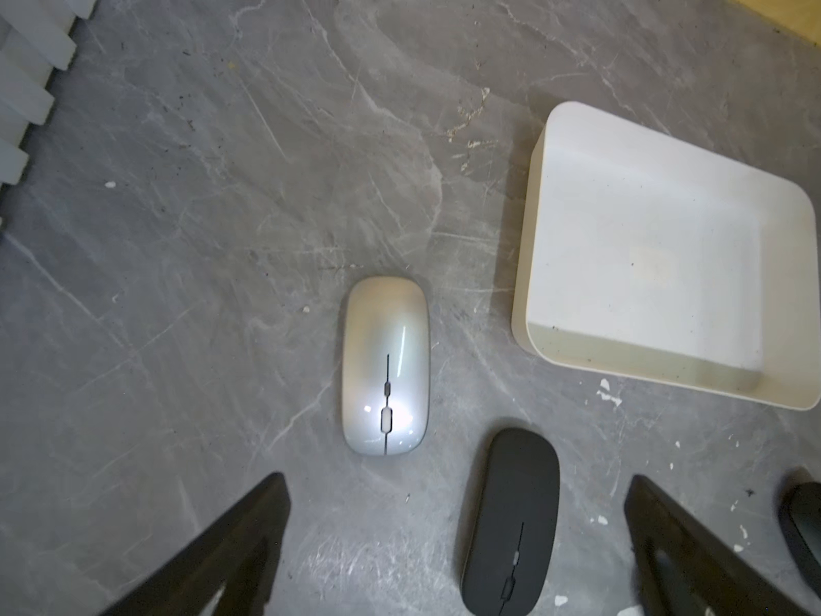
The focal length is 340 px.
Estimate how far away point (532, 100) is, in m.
0.30
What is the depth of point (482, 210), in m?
0.28
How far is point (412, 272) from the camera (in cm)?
25.6
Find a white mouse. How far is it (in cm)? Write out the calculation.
Location: (385, 332)
Endpoints: (342, 365), (429, 366)
Span in the image = sqrt((429 - 342)**2 + (366 - 365)**2) = 87 px
Physical span ~ 5.6 cm
Distance from the camera = focal length * physical span / span in the image = 340 * 5.6 / 87 = 21.9 cm
